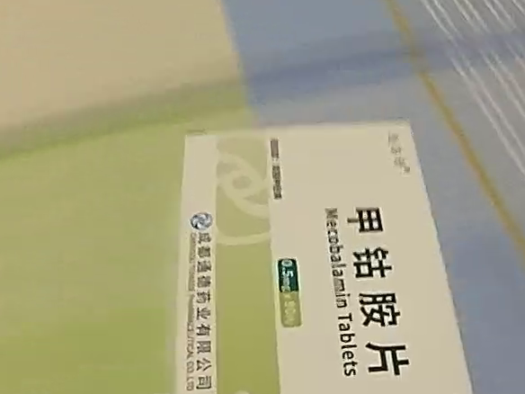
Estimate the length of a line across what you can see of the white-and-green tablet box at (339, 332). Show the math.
Real size: about 6.2 cm
Endpoints: (176, 346), (458, 323)
Size in the image = sqrt((458 - 176)^2 + (346 - 323)^2) = 283 px
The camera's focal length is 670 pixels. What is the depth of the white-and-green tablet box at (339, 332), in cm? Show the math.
Distance from the camera = focal length * real size / size in the image = 670 * 6.2 / 283 = 14.7 cm
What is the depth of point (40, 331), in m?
0.187
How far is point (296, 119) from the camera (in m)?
0.237
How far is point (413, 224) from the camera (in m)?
0.164
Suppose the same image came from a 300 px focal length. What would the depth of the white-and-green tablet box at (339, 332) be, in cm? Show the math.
Distance from the camera = focal length * real size / size in the image = 300 * 6.2 / 283 = 6.6 cm
